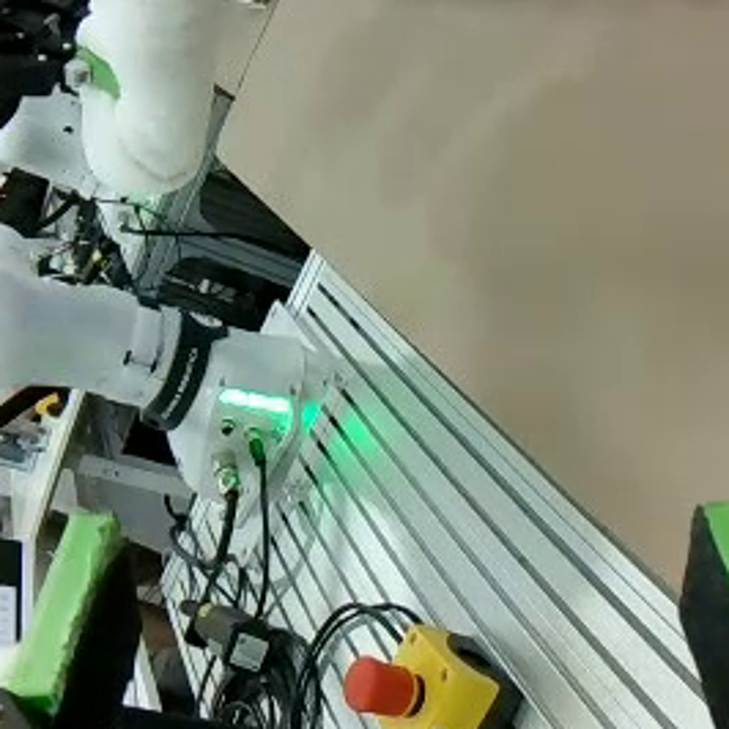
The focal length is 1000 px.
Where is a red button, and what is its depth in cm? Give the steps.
Position in the image: (379, 689)
Endpoints: (343, 683), (420, 691)
Size in the image = sqrt((420 - 343)**2 + (691 - 683)**2) = 77 px
Actual size ~ 5.0 cm
Depth = focal length * actual size / size in the image = 1000 * 5.0 / 77 = 64.9 cm
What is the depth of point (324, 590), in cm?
87.7
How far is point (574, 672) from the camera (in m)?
0.589
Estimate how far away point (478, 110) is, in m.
0.626
